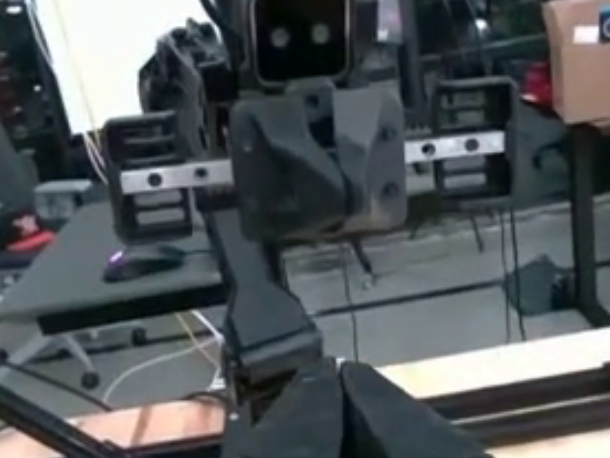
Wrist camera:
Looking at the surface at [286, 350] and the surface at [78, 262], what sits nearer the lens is the surface at [286, 350].
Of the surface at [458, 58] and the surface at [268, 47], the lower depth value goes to the surface at [268, 47].
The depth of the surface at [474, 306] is two thousand nine hundred one millimetres.
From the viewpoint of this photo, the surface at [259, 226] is two hundred ninety-three millimetres away.
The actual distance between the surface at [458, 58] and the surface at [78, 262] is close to two thousand seven hundred eighty-four millimetres.
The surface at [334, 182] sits two hundred sixty-two millimetres from the camera.
